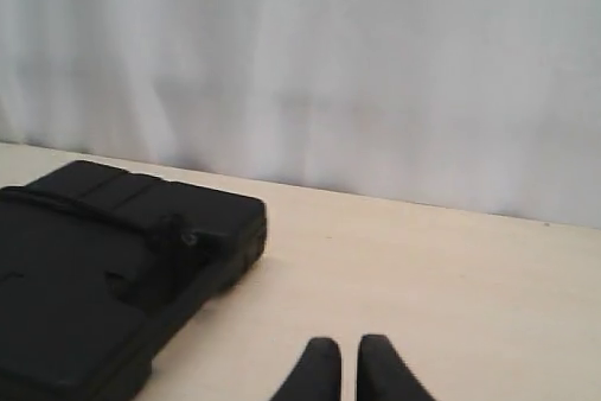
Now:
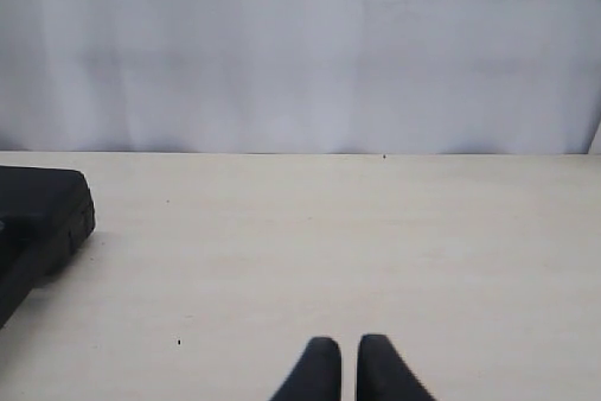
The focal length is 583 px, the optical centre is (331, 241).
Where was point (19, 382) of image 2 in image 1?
[184, 384]
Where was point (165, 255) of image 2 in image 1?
[322, 290]
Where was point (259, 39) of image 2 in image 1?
[442, 96]
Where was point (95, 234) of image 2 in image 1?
[263, 258]
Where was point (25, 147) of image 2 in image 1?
[212, 170]
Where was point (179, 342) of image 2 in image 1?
hidden
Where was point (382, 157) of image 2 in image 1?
[548, 226]
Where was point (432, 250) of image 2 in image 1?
[596, 336]
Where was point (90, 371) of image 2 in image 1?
[245, 388]
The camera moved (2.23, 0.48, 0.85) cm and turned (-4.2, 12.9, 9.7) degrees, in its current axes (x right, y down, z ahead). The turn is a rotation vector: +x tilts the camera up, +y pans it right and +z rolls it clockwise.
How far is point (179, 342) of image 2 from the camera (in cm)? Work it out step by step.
In image 1: hidden, so can't triangulate
Depth: about 41.3 cm
